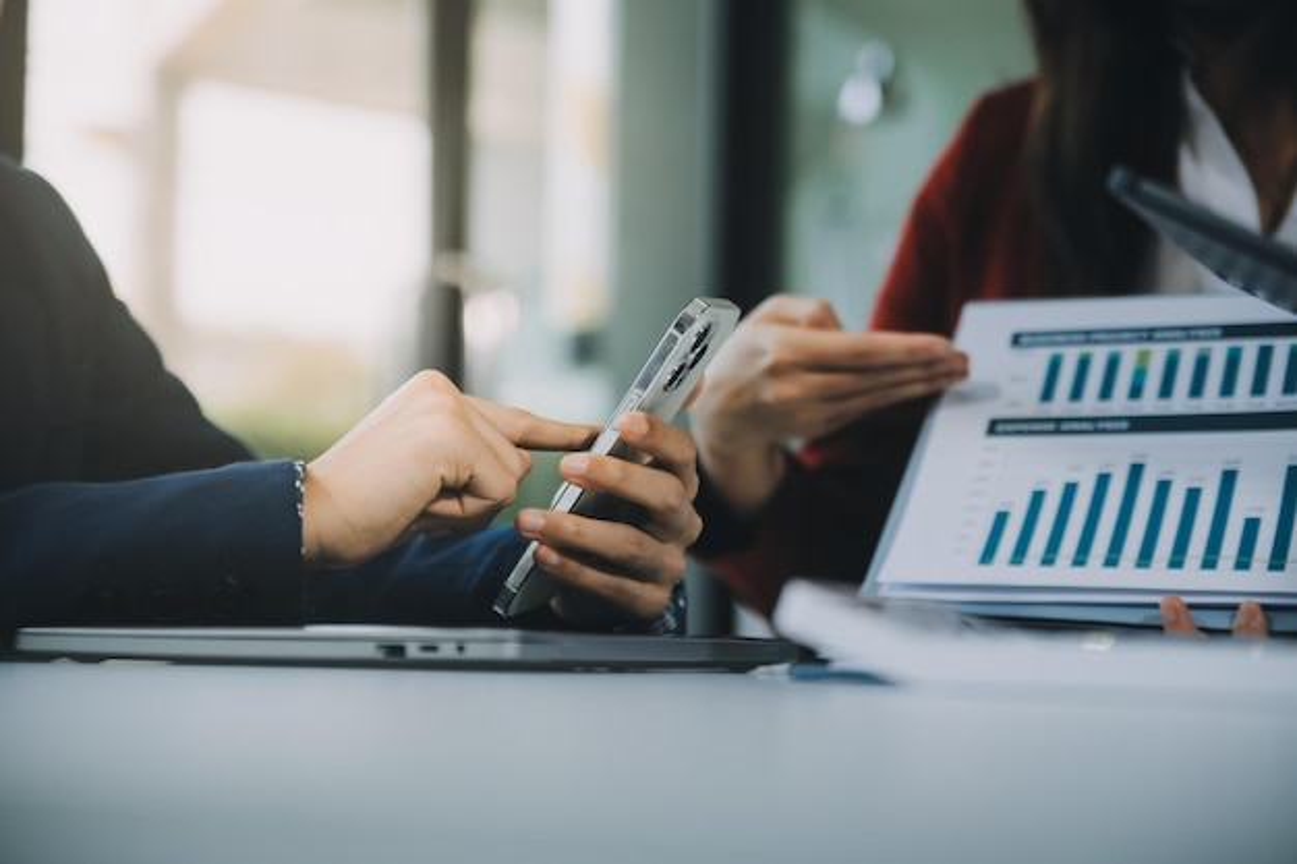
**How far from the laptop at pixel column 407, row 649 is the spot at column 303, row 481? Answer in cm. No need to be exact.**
10 cm.

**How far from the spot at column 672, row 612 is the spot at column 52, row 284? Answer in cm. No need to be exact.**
33 cm.

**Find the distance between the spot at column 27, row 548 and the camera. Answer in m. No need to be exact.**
0.86 m.

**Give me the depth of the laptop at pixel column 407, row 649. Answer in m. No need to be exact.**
0.79 m.

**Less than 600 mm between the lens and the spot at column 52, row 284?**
Nope.

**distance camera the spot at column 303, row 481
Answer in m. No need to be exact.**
0.84 m.

